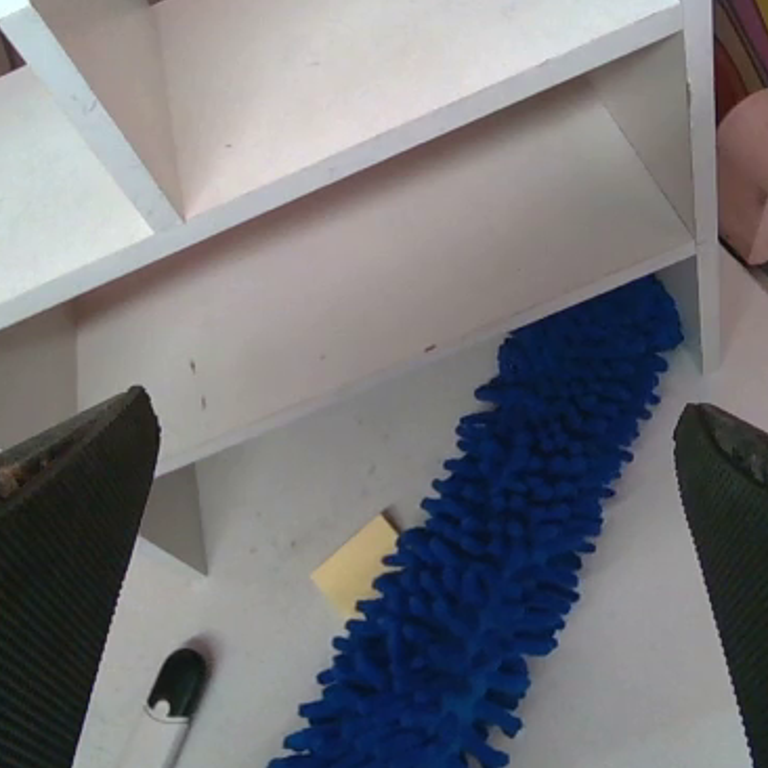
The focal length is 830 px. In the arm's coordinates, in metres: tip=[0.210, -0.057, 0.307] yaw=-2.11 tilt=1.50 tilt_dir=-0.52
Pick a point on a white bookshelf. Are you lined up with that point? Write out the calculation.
White bookshelf: at (254, 194)
Spot straight below the gripper: (615, 723)
Gap right in the image ≈ -0.077 m
Gap up in the image ≈ 0.127 m
Image right, in the arm's axes = (cos(yaw), sin(yaw)) = (cos(-2.11), sin(-2.11)) = (-0.513, -0.858)
Image up, in the arm's axes = (-sin(yaw), cos(yaw)) = (0.858, -0.513)
Move = gap right · image right + gap up · image up = -0.077 · (-0.513, -0.858) + 0.127 · (0.858, -0.513) = (0.148, 0.001) m
Goal = tip + move = (0.210, -0.057) + (0.148, 0.001) = (0.358, -0.056) m
Length of the move = √(0.148² + 0.001²) = 0.148 m
Lined up (within 0.02 m)? 0.148 ≥ 0.02, so no
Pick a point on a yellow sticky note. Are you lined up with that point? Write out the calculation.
Yellow sticky note: at (349, 571)
Spot straight below the gripper: (615, 723)
Gap right in the image ≈ -0.134 m
Gap up in the image ≈ 0.082 m
Image right, in the arm's axes = (cos(yaw), sin(yaw)) = (cos(-2.11), sin(-2.11)) = (-0.513, -0.858)
Image up, in the arm's axes = (-sin(yaw), cos(yaw)) = (0.858, -0.513)
Move = gap right · image right + gap up · image up = -0.134 · (-0.513, -0.858) + 0.082 · (0.858, -0.513) = (0.139, 0.073) m
Goal = tip + move = (0.210, -0.057) + (0.139, 0.073) = (0.349, 0.016) m
Length of the move = √(0.139² + 0.073²) = 0.157 m
Lined up (within 0.02 m)? 0.157 ≥ 0.02, so no
